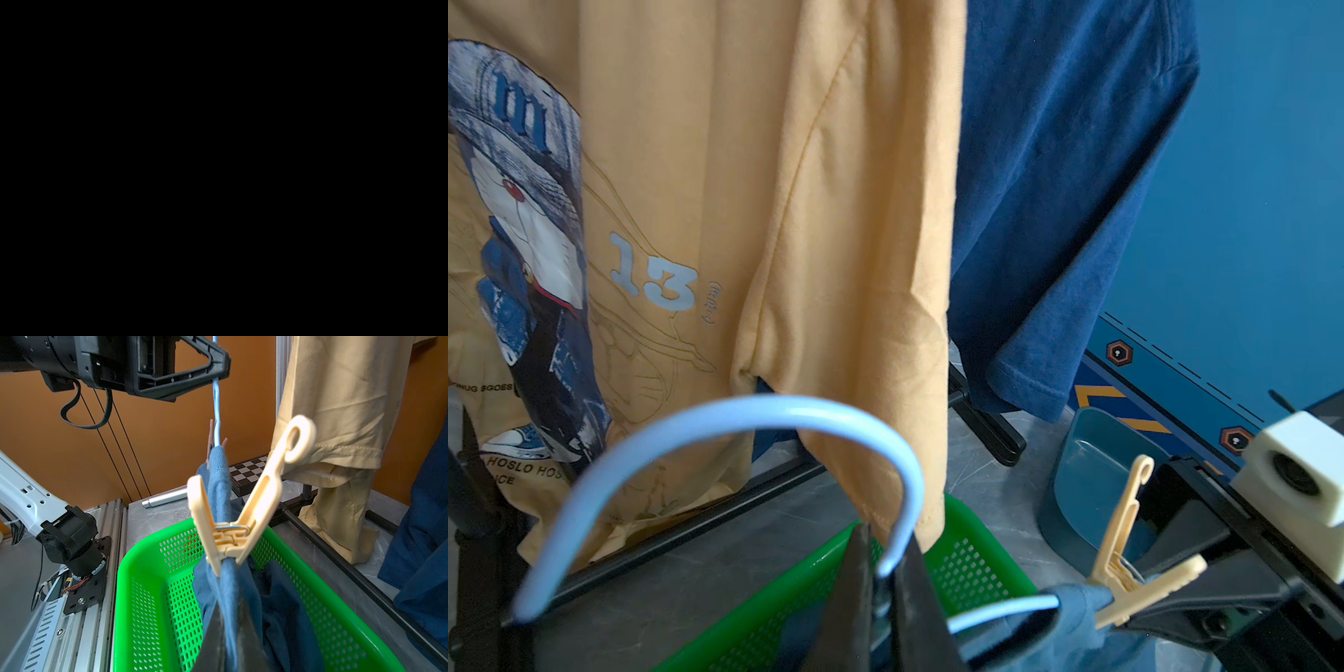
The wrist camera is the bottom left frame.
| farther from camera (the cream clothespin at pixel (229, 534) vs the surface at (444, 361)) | the surface at (444, 361) |
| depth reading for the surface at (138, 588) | 33 centimetres |
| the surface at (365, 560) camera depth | 35 centimetres |
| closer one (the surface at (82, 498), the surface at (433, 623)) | the surface at (433, 623) |
